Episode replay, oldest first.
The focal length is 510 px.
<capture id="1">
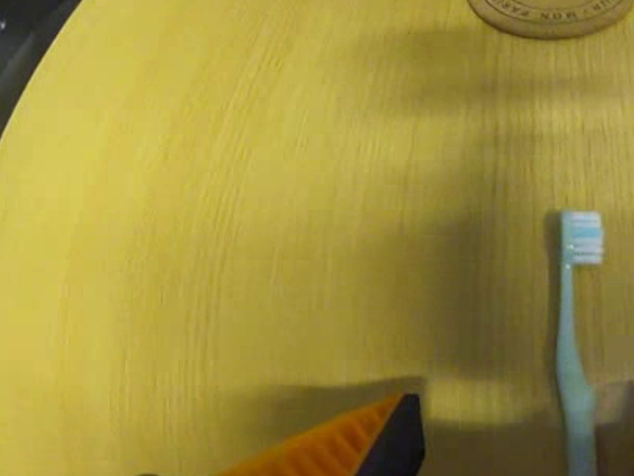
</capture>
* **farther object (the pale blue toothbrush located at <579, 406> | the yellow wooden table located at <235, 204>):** The yellow wooden table
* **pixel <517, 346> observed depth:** 156 millimeters
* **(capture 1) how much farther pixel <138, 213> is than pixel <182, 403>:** 49 millimeters
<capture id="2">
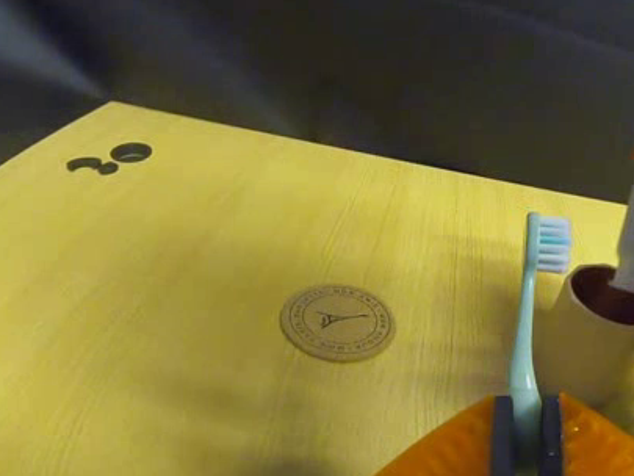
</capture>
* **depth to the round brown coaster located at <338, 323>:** 404 millimeters
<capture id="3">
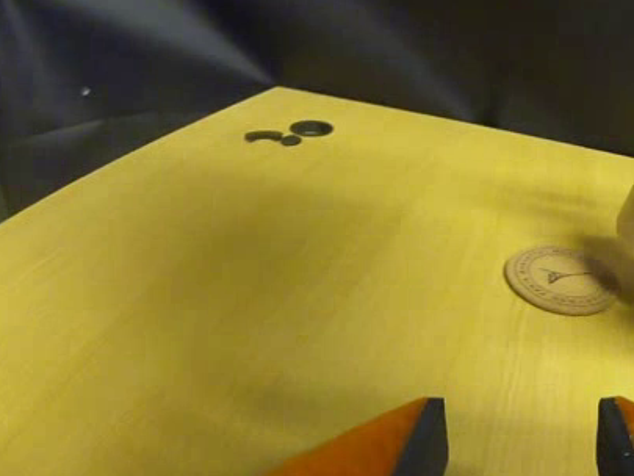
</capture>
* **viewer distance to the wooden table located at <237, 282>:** 349 millimeters
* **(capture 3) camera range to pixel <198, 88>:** 710 millimeters
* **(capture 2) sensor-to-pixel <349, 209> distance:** 558 millimeters
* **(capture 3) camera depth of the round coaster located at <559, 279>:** 347 millimeters
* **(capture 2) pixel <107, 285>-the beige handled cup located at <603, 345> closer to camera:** The beige handled cup located at <603, 345>
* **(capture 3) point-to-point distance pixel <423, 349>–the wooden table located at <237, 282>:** 137 millimeters
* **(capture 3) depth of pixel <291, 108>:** 657 millimeters
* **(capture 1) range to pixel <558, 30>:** 189 millimeters
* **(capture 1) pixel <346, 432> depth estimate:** 131 millimeters
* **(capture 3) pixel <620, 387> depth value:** 249 millimeters
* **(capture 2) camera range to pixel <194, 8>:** 552 millimeters
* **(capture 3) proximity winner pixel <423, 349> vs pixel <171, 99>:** Pixel <423, 349>
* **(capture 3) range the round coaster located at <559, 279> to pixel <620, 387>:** 122 millimeters
